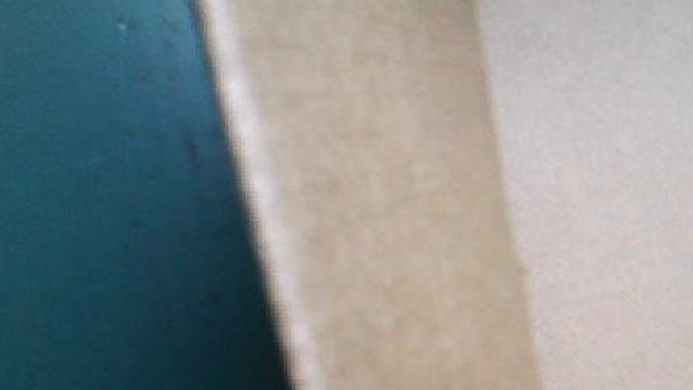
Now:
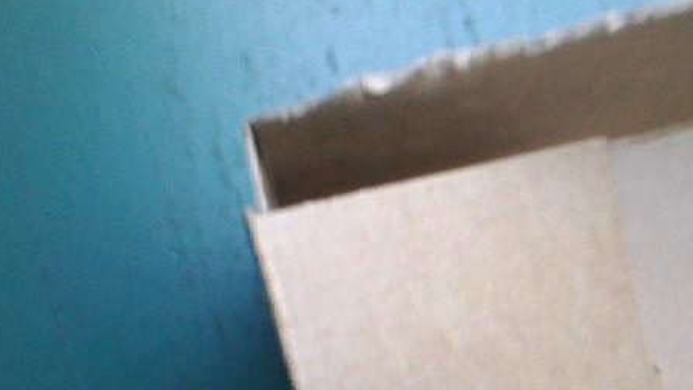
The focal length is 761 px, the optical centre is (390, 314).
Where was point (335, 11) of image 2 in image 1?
out of view
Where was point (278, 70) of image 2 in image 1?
out of view
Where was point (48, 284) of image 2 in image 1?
out of view
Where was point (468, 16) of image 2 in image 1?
out of view
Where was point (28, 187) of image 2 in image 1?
out of view
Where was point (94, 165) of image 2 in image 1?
out of view
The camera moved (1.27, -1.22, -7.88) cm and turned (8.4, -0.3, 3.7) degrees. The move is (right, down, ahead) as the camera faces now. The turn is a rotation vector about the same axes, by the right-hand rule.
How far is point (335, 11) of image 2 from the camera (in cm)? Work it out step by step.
Same point in image 1: out of view, so can't triangulate
Depth by eye ≈ 24.6 cm
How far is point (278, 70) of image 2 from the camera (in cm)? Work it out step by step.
Same point in image 1: out of view, so can't triangulate
Depth by eye ≈ 24.6 cm
